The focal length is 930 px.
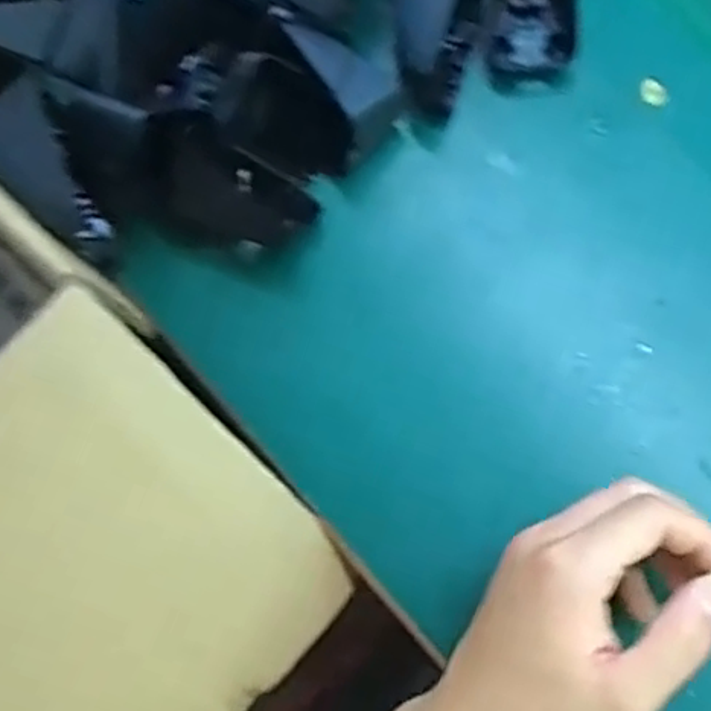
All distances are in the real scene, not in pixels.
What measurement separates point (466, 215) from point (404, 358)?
78mm

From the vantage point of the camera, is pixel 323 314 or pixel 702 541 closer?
pixel 702 541

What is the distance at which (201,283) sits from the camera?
0.433 m

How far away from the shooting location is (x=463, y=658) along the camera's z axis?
1.110 feet

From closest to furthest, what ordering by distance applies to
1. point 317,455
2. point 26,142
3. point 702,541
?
point 702,541, point 26,142, point 317,455

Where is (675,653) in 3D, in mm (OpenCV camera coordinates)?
(110, 102, 311)

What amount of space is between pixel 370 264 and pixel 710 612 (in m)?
0.219

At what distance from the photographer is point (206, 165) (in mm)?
428

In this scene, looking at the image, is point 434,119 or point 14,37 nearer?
point 14,37

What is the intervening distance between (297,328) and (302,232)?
0.149 feet

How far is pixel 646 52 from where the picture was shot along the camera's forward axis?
1.515 feet

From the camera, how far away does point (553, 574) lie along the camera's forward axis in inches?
12.54

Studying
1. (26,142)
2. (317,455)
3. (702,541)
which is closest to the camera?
(702,541)

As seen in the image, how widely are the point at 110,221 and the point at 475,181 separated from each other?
173mm

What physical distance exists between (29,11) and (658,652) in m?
0.355

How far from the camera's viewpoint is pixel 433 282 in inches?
17.57

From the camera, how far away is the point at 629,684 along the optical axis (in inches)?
12.09

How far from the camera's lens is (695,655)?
310mm

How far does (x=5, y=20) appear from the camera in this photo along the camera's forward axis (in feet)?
1.308

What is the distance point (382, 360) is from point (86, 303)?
0.471 ft

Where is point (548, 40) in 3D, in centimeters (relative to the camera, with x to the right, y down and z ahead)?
(9.8, -15.8, 46.4)

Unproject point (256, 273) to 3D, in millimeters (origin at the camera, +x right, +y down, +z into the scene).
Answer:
(-45, -38, 440)
